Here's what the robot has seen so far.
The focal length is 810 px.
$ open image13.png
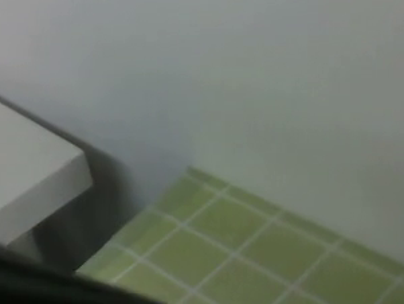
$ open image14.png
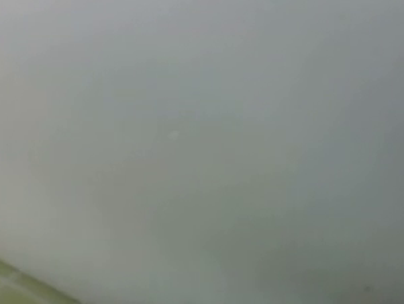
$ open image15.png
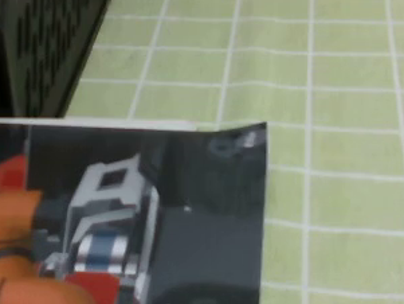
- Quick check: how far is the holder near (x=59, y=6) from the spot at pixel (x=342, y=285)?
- 19.6 centimetres
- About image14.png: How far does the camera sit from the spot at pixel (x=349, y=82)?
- 30.2 centimetres
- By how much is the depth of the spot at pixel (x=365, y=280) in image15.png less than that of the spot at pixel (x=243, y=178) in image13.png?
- 21.1 centimetres
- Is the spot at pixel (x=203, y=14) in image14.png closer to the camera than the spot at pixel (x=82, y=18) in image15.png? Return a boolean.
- True
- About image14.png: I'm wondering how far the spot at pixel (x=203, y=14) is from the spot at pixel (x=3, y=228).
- 21.4 centimetres
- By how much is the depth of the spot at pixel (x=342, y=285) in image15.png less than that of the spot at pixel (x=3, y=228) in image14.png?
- 13.2 centimetres
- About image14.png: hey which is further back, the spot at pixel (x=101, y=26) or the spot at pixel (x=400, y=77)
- The spot at pixel (x=101, y=26)
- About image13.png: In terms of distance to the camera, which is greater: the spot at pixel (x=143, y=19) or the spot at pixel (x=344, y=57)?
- The spot at pixel (x=143, y=19)
